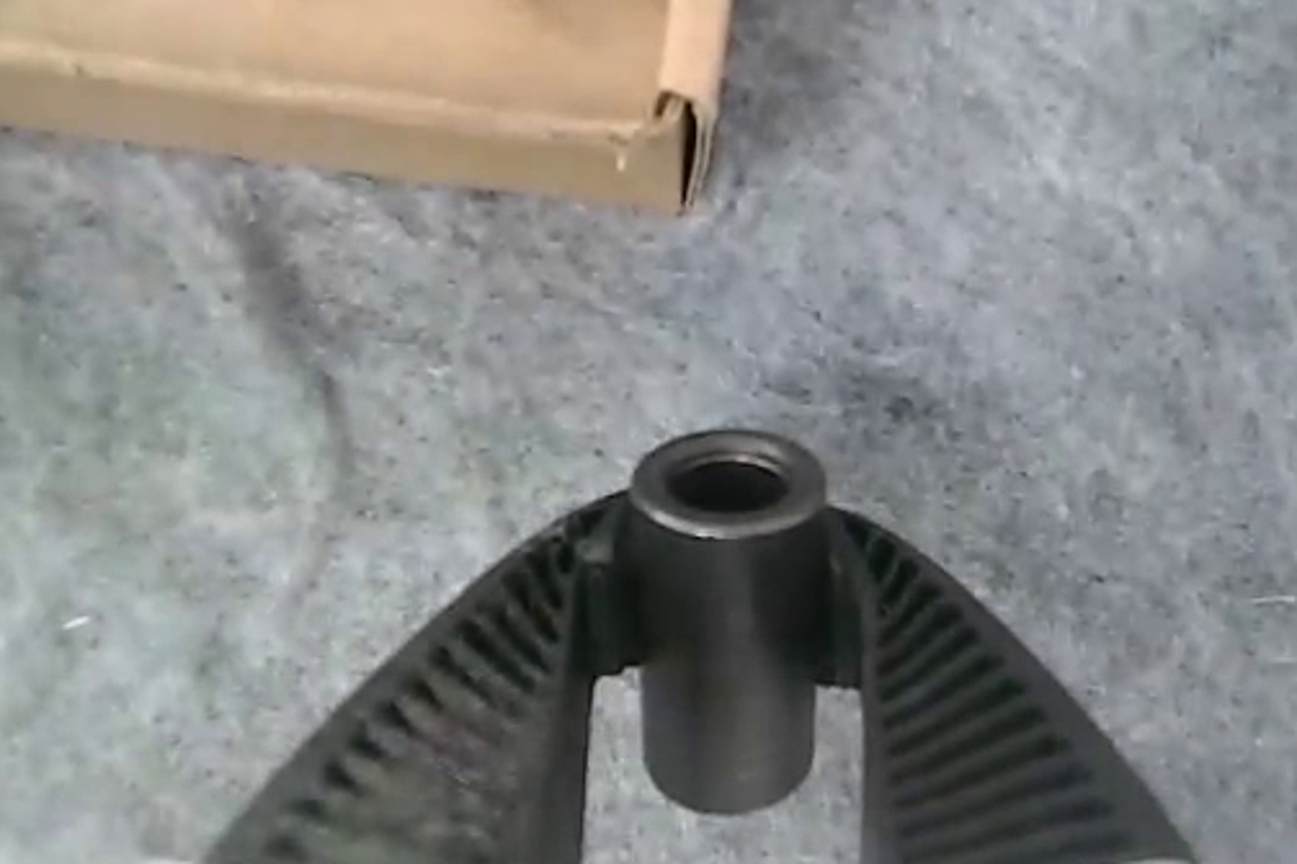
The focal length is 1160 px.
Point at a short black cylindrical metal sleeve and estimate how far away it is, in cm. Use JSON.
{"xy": [723, 540], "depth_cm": 11.0}
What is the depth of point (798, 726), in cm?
12.3
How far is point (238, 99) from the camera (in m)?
0.125
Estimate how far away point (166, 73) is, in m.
0.124
